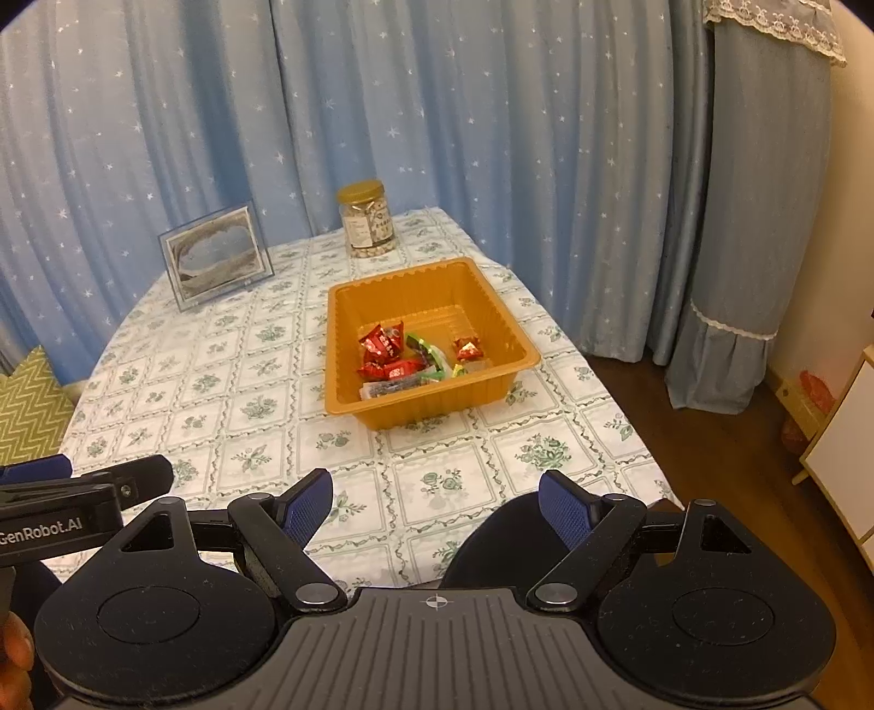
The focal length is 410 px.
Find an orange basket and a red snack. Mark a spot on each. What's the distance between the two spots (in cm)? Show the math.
Orange basket: at (444, 299), depth ≈ 59.9 cm
Red snack: at (383, 351), depth ≈ 49.8 cm
Difference across the image ≈ 11.3 cm
Depth difference = 59.9 - 49.8 = 10.1 cm
Distance = √(difference across the image² + depth difference²) = √(11.3² + 10.1²) = 15.2 cm
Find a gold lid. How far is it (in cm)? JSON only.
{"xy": [365, 190], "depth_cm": 72.0}
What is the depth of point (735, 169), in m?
0.797
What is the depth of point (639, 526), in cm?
7.8
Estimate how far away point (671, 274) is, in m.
1.262
